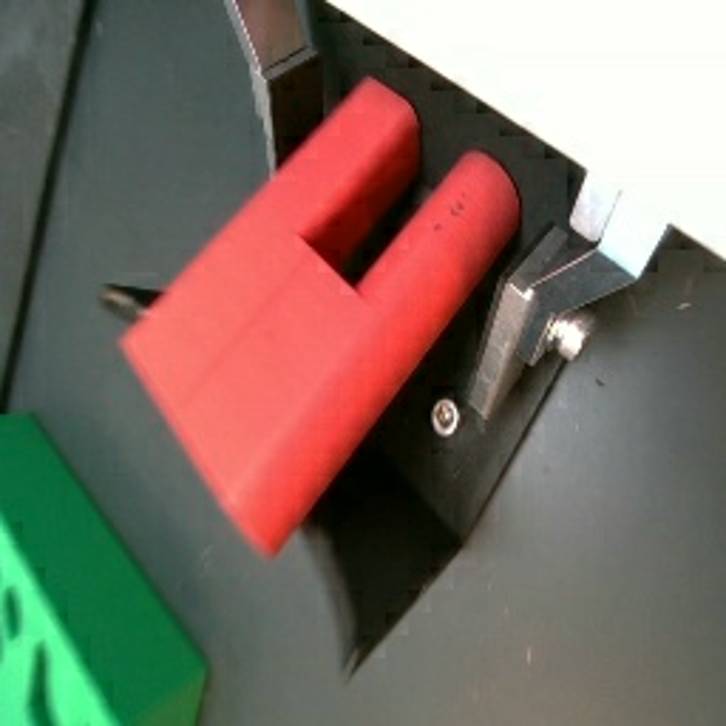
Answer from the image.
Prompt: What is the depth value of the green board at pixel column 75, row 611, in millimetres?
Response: About 229 millimetres

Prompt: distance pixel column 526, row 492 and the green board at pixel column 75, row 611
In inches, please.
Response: About 9.0 inches

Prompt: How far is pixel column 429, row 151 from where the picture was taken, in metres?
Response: About 0.147 metres

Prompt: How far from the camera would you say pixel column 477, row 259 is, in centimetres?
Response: About 12.5 centimetres

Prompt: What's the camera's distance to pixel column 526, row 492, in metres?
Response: About 0.148 metres

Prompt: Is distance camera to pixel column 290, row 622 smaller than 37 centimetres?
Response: Yes

